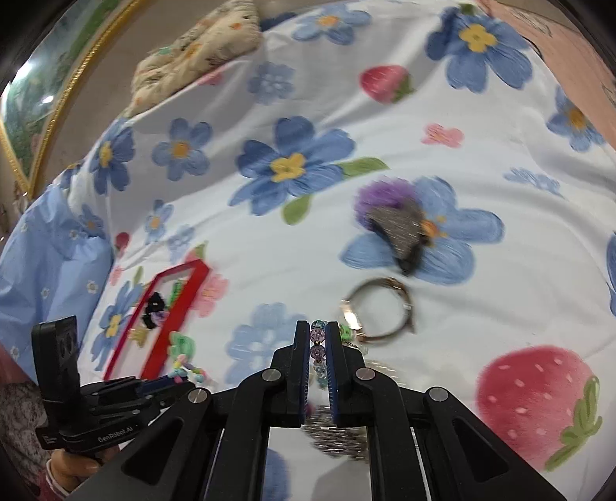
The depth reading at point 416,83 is 37.5cm.
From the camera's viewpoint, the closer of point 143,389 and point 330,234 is point 143,389.
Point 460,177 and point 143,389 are 43.9cm apart.
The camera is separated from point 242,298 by 29.8cm.
